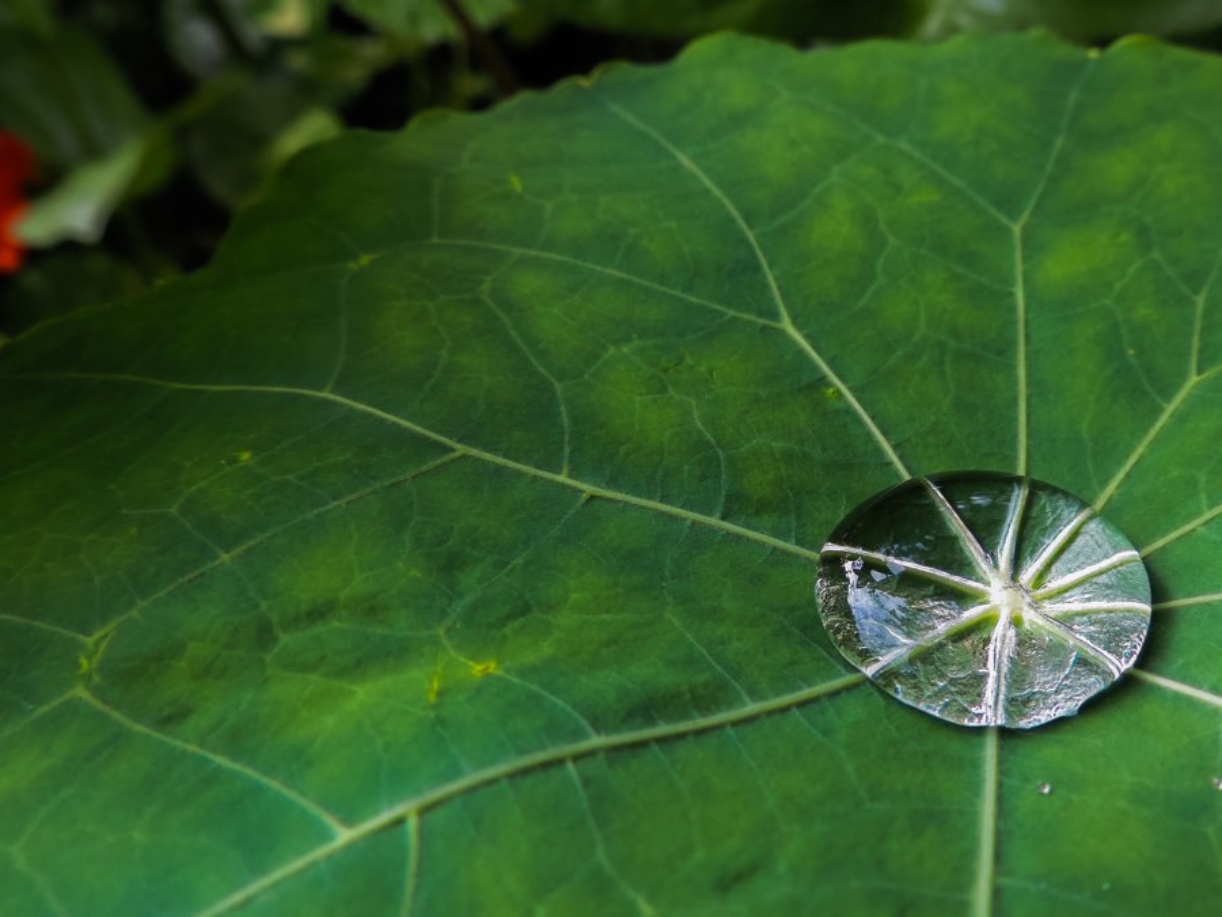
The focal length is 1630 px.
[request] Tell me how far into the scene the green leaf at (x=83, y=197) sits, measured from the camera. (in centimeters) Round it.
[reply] I'd say 12 cm.
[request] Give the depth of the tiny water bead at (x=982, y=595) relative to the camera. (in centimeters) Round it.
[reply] The tiny water bead at (x=982, y=595) sits about 8 cm away.
